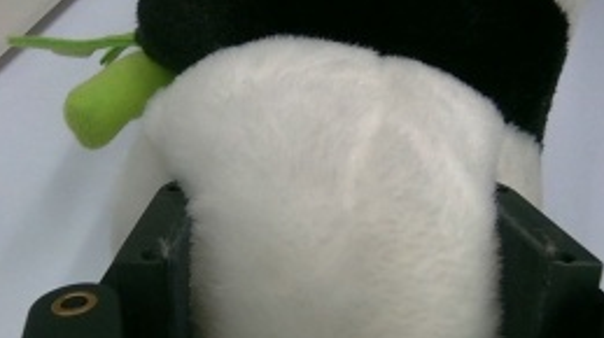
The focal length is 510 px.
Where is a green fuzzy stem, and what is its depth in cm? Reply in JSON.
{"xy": [106, 101], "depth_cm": 11.7}
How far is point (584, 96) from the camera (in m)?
0.253
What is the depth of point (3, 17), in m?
0.252
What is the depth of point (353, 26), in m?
0.099
